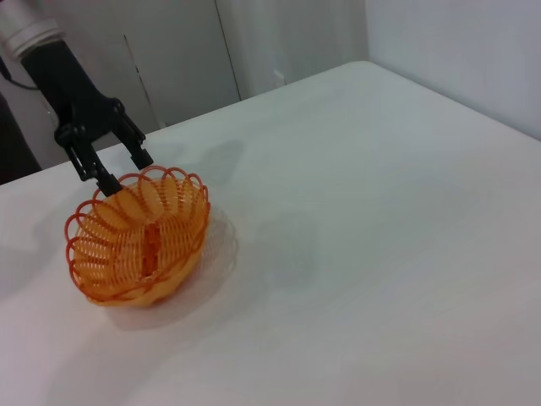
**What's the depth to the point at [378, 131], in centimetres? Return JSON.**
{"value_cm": 64.9}

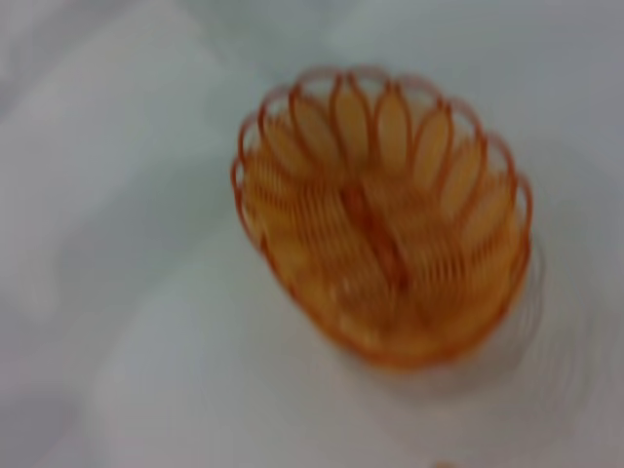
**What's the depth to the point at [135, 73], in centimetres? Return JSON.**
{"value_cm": 46.9}

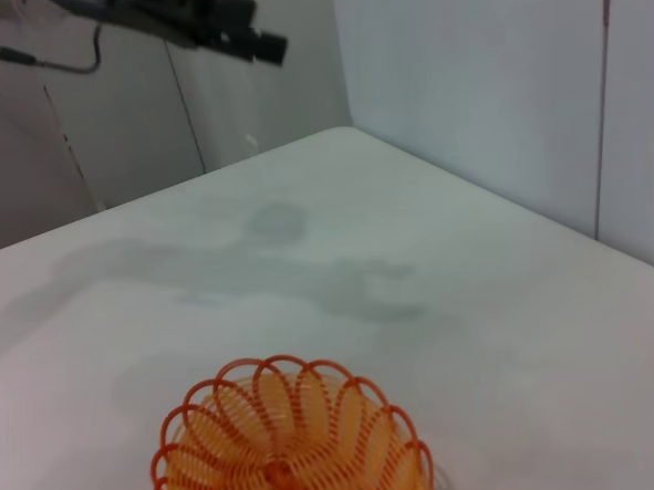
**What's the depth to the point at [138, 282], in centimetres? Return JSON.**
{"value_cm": 64.1}

